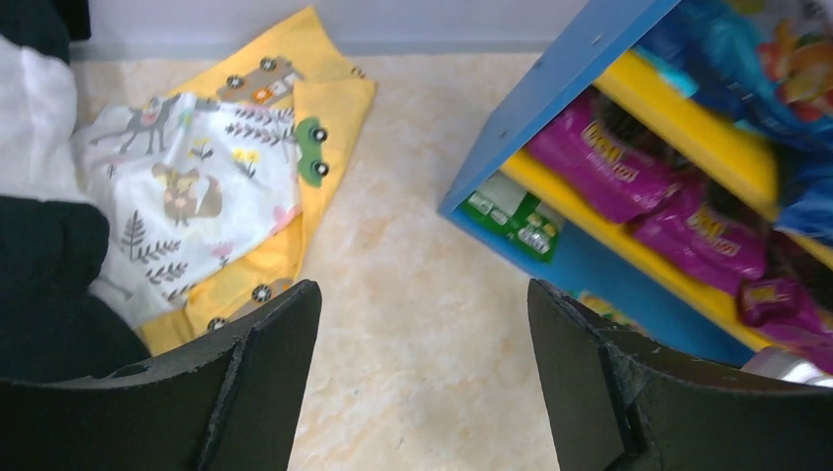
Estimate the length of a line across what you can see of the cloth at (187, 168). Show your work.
Physical size ~ 18.6 cm
Edges: (178, 95), (201, 280)
Apparent size = sqrt((201 - 178)**2 + (280 - 95)**2) = 186 px
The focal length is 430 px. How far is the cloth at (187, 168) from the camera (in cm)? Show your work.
Distance = focal length * physical size / apparent size = 430 * 18.6 / 186 = 43.0 cm
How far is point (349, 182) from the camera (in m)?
0.51
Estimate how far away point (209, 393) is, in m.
0.07
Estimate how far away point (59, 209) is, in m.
0.29
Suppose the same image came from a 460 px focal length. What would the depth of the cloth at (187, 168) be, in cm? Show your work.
Distance = focal length * physical size / apparent size = 460 * 18.6 / 186 = 46.0 cm
